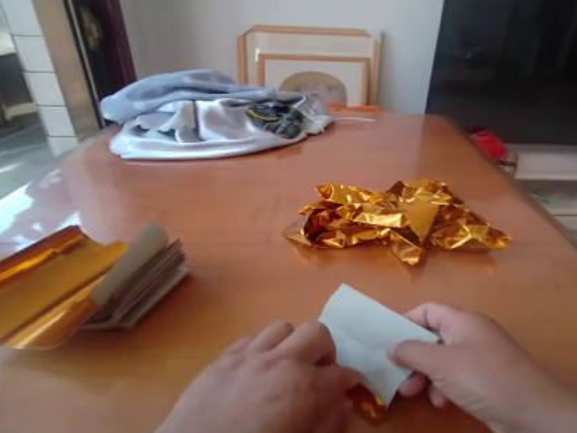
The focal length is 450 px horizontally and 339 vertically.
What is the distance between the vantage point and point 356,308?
397 millimetres

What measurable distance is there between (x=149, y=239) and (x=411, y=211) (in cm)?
28.8

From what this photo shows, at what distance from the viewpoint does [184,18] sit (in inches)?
59.95

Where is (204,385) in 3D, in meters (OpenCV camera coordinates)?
(-0.047, 0.133, 0.302)

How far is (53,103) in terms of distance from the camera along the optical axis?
1.51 metres

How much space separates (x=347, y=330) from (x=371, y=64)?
54.55 inches

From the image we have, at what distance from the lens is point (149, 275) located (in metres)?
0.45

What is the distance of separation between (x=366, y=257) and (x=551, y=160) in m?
1.26

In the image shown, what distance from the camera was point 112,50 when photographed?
1.33m

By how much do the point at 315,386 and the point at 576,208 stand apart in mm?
1559

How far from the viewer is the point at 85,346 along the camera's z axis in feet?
1.45

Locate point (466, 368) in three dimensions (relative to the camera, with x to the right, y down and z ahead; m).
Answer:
(0.115, 0.127, 0.289)

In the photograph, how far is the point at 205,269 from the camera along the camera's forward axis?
52.9 centimetres

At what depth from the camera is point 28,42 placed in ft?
4.56

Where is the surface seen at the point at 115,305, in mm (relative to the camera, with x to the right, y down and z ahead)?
(-139, 94, 416)

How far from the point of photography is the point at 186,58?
161.0 cm
